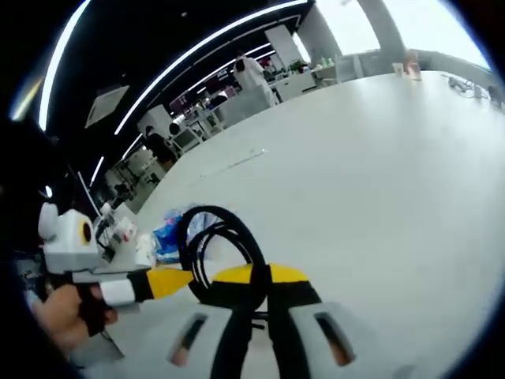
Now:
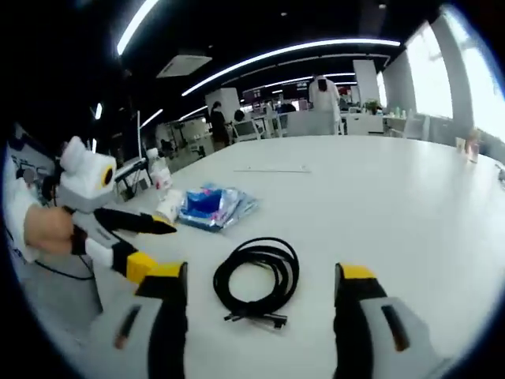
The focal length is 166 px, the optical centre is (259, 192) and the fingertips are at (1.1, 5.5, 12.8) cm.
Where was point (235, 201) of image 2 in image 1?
[200, 218]
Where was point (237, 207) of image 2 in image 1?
[205, 223]
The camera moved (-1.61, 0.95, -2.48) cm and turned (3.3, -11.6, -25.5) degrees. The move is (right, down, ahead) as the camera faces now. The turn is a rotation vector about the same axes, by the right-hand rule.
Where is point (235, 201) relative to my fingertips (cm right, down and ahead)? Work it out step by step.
Match in image 1: (200, 218)
Lens distortion: small
Without the rotation = (200, 218) rotated by (-3.3, 11.6, 25.5) degrees = (227, 206)
Parallax in x = 227 - 235 = -8 px, too small to triangulate
Depth ≈ 33.0 cm
Right of the camera = (x - centre x) * depth / focal length = (235 - 259) * 33.0 / 166 = -4.8 cm
Down from the camera = (y - centre y) * depth / focal length = (201 - 192) * 33.0 / 166 = 1.8 cm
From the fingertips = (right, down, depth) - fingertips = (-4.8, 1.8, 33.0) - (1.1, 5.5, 12.8) = (-5.9, -3.7, 20.2) cm
Is that point where the fingertips would close? no
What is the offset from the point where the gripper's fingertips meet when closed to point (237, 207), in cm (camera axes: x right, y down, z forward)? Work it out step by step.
Match in image 1: (205, 223)
Lens distortion: small
Without the rotation = (205, 223) rotated by (-3.3, 11.6, 25.5) degrees = (229, 213)
Parallax in x = 229 - 237 = -8 px, too small to triangulate
Depth ≈ 33.1 cm
Right of the camera = (x - centre x) * depth / focal length = (237 - 259) * 33.1 / 166 = -4.4 cm
Down from the camera = (y - centre y) * depth / focal length = (207 - 192) * 33.1 / 166 = 3.0 cm
From the fingertips = (right, down, depth) - fingertips = (-4.4, 3.0, 33.1) - (1.1, 5.5, 12.8) = (-5.5, -2.5, 20.3) cm
Is that point where the fingertips would close? no
